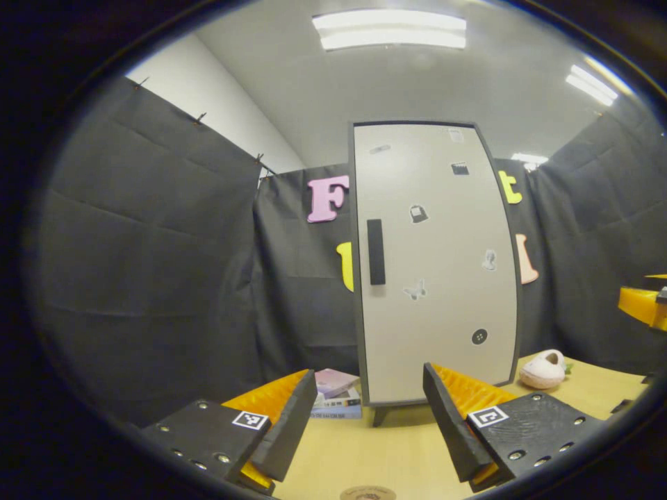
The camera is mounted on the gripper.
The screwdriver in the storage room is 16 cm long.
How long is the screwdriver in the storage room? 16 cm
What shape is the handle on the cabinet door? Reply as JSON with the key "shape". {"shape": "rectangular"}
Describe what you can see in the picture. A pale cabinet with a dark handle and small stickers stands on a light wooden surface in front of black curtains with colourful letters, with your gripper's two jaws in the foreground.
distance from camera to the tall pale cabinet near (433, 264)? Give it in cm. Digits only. 41.3
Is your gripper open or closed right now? It's open.
